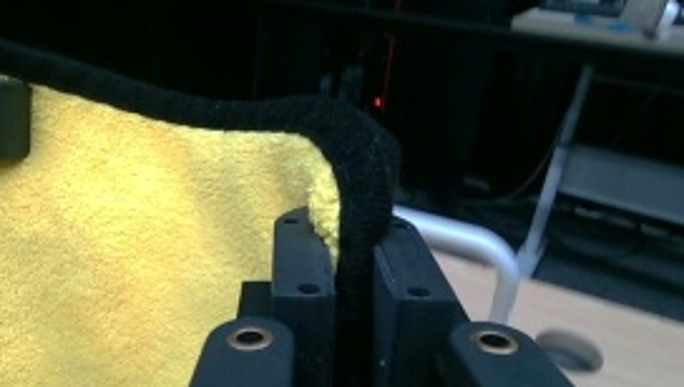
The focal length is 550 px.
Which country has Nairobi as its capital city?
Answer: Nairobi is the capital city of Kenya.
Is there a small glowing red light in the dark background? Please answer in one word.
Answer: Yes
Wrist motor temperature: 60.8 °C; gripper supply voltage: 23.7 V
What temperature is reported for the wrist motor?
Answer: 60.8 °C
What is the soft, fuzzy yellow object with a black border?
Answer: A cloth
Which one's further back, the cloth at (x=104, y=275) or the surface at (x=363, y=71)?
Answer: the surface at (x=363, y=71)
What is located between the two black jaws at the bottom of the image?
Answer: The black edge of the yellow fabric is between the two jaws.
